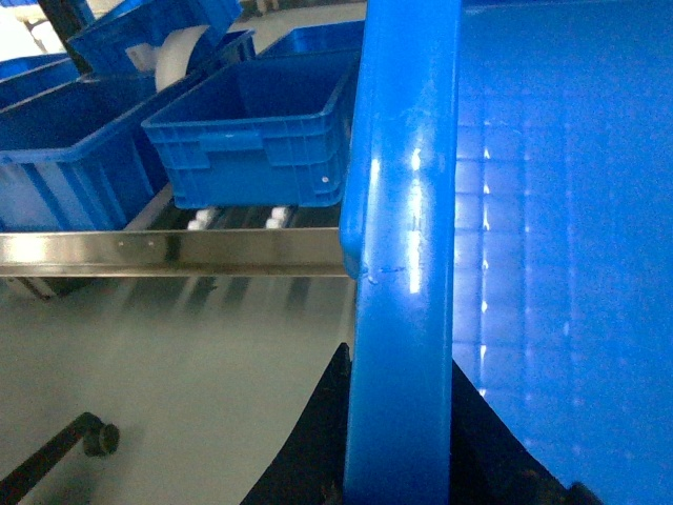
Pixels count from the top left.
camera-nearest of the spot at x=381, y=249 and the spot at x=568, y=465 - The spot at x=381, y=249
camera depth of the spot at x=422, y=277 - 70 mm
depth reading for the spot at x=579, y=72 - 252 mm
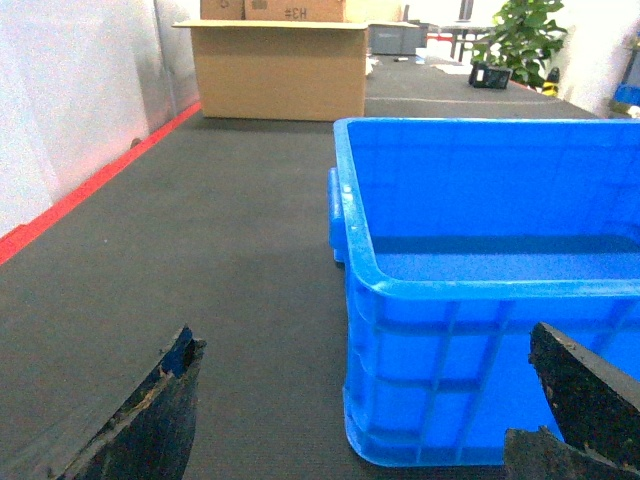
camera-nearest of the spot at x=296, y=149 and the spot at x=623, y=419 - The spot at x=623, y=419
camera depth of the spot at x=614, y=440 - 75 mm
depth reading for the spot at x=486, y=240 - 543 mm
